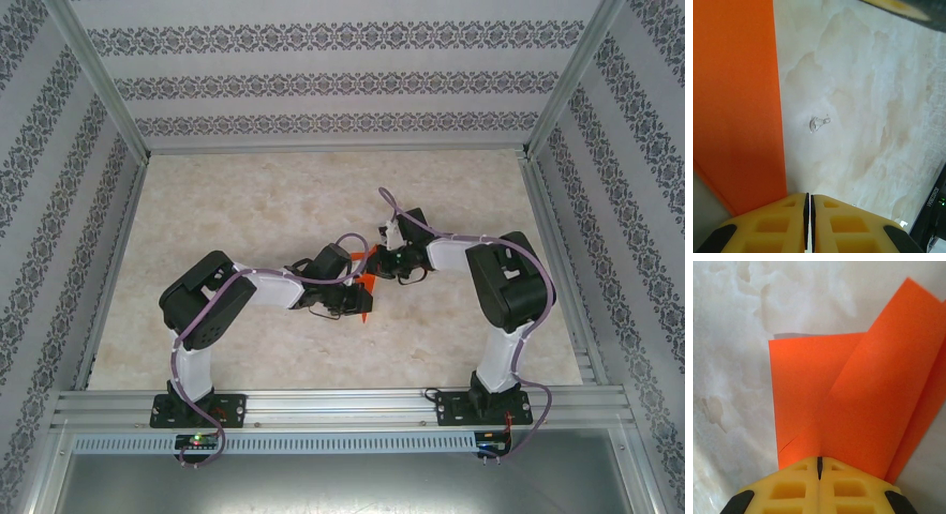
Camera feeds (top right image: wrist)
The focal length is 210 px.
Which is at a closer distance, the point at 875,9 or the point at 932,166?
the point at 875,9

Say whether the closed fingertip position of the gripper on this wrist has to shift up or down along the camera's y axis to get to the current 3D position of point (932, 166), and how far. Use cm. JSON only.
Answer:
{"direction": "down", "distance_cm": 2.1}

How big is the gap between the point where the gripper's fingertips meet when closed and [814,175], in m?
0.014

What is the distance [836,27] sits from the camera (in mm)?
94

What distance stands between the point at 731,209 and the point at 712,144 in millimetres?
25

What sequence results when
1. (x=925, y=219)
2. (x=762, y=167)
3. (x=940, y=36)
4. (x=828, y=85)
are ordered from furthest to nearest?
(x=925, y=219)
(x=940, y=36)
(x=828, y=85)
(x=762, y=167)

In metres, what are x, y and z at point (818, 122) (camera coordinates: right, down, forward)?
(0.000, -0.002, 0.096)

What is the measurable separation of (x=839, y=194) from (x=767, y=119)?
2.81 inches

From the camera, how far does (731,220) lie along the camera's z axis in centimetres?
6.5

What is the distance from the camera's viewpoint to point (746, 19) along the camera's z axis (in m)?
0.060

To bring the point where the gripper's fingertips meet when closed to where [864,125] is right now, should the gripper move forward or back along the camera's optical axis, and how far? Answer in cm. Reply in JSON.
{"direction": "forward", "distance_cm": 3.6}

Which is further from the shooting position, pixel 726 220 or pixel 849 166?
pixel 849 166

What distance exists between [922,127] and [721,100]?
21.9cm

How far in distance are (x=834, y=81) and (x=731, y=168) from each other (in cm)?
6.1

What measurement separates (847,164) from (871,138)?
2.9 cm

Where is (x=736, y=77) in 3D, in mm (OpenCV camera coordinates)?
(-25, -15, 61)

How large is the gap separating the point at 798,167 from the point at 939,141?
11.10 inches

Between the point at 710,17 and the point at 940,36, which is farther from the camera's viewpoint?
the point at 940,36

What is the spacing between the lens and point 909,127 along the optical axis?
0.633ft

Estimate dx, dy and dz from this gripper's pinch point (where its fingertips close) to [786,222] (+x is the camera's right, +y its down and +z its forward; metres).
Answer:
(-0.007, -0.002, -0.024)

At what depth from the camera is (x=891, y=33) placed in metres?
0.135

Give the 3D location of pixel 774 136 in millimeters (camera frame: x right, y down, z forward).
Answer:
(-17, 4, 76)

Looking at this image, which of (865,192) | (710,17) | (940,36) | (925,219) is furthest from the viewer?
(925,219)

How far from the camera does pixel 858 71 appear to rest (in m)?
0.114

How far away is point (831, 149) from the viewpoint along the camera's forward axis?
108 millimetres

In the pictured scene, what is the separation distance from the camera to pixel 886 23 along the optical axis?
127mm

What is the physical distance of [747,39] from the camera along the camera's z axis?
6.2 cm
